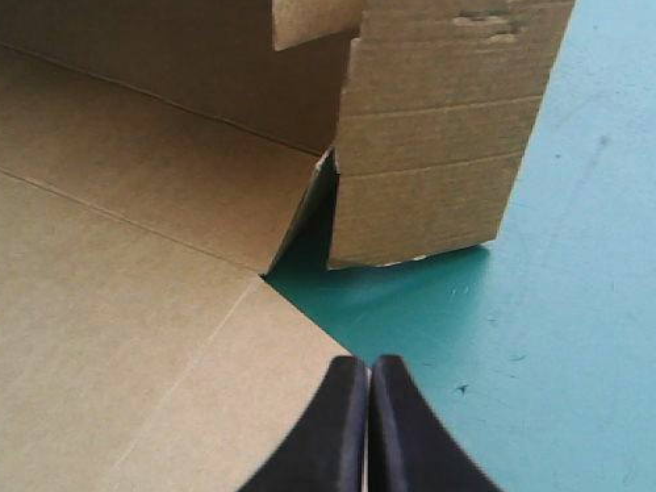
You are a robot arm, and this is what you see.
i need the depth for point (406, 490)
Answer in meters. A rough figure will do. 0.08 m
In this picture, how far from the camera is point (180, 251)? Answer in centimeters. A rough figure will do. 34 cm
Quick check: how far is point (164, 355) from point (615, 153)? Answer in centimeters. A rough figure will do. 30 cm
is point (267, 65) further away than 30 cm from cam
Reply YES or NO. YES
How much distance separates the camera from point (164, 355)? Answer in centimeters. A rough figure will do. 30 cm
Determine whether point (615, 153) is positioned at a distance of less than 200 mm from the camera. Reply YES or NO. NO
